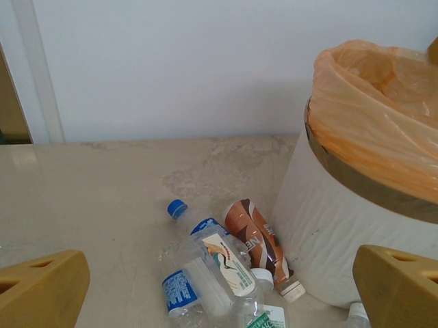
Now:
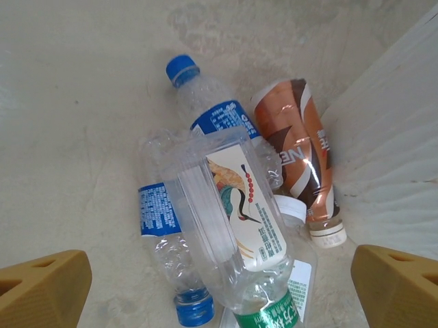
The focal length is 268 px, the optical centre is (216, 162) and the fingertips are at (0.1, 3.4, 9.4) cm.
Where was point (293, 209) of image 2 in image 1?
[262, 274]
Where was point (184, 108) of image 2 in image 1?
[182, 229]
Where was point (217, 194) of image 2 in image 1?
[211, 256]
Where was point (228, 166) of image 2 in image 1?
[214, 243]
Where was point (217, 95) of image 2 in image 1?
[201, 216]
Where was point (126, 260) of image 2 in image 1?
out of view
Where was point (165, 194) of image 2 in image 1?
[181, 278]
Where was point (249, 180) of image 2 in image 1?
[226, 249]
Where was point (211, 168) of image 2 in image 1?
[205, 245]
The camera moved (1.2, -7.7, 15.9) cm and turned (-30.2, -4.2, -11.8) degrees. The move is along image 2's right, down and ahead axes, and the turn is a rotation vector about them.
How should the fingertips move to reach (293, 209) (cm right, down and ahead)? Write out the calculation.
Same point in image 1: (262, 274)
Lens distortion: small
With the camera's turn undone = (262, 274) rotated by (30.2, 4.2, 11.8) degrees = (270, 136)
Parallax in y = 136 − 209 = -73 px
Pixels from centre = 136 − 162 = -26 px
Depth = (focal length × move down − pixels from centre × move ahead) ÷ parallax = (268 × (-7.7) − (-26) × 15.9) ÷ (-73) = (-2063.6 − (-413.4)) ÷ (-73) = -1650.2 ÷ (-73) = 22.6 cm
Right of the camera = (x − centre x) × depth ÷ focal length = (293 − 216) × 22.6 ÷ 268 = 6.5 cm
Down from the camera = (y − centre y) × depth ÷ focal length = (209 − 162) × 22.6 ÷ 268 = 4.0 cm
Offset = (right, down, depth) − fingertips = (6.5, 4.0, 22.6) − (0.1, 3.4, 9.4) = (6.4, 0.6, 13.2) cm
Would the fingertips close on that exact spot? no
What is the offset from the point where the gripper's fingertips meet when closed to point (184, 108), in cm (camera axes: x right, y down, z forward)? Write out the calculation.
Same point in image 1: (182, 229)
Lens distortion: small
With the camera's turn undone = (182, 229) rotated by (30.2, 4.2, 11.8) degrees = (204, 79)
Parallax in y = 79 − 108 = -29 px
Pixels from centre = 79 − 162 = -83 px
Depth = (focal length × move down − pixels from centre × move ahead) ÷ parallax = (268 × (-7.7) − (-83) × 15.9) ÷ (-29) = (-2063.6 − (-1319.7)) ÷ (-29) = -743.9 ÷ (-29) = 25.7 cm
Right of the camera = (x − centre x) × depth ÷ focal length = (184 − 216) × 25.7 ÷ 268 = -3.1 cm
Down from the camera = (y − centre y) × depth ÷ focal length = (108 − 162) × 25.7 ÷ 268 = -5.2 cm
Offset = (right, down, depth) − fingertips = (-3.1, -5.2, 25.7) − (0.1, 3.4, 9.4) = (-3.2, -8.6, 16.3) cm
Would the fingertips close on that exact spot? no
